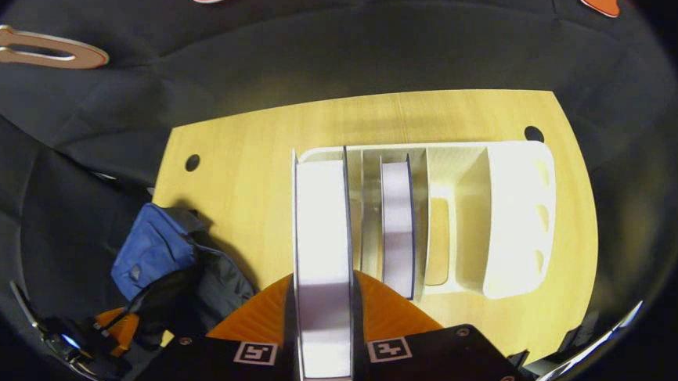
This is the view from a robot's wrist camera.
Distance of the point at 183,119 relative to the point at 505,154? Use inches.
30.3 inches
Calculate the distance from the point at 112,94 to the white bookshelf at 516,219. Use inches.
32.2 inches
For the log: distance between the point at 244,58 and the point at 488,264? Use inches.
20.0 inches
